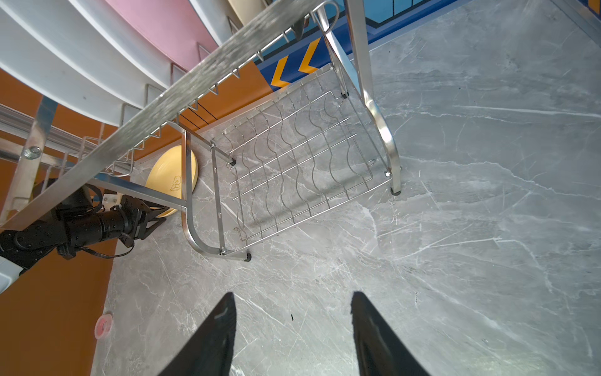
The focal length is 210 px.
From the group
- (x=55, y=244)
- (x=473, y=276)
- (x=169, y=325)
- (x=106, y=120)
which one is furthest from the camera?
(x=169, y=325)

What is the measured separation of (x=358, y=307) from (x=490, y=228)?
0.32 metres

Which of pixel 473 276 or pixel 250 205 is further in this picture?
pixel 250 205

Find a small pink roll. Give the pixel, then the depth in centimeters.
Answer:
(103, 326), 54.6 centimeters

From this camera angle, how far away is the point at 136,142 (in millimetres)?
124

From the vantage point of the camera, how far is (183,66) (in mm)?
137

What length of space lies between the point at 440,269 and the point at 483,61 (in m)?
0.34

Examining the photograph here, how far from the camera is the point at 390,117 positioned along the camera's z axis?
1.328 ft

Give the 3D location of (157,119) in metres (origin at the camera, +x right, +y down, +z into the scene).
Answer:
(-0.075, -0.032, 0.117)

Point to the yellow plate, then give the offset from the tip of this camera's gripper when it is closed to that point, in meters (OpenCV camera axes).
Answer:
[169,173], offset (-0.369, -0.076, 0.538)

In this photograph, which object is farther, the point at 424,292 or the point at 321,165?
the point at 321,165

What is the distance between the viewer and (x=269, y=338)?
36.8 cm

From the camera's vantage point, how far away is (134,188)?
0.27m

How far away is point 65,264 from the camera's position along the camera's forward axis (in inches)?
22.59

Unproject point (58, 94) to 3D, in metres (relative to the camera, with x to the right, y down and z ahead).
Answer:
(-0.133, -0.046, 0.119)

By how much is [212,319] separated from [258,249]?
369mm

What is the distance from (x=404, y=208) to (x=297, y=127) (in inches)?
10.90

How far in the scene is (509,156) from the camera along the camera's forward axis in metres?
0.31

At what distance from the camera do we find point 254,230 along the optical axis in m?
0.45
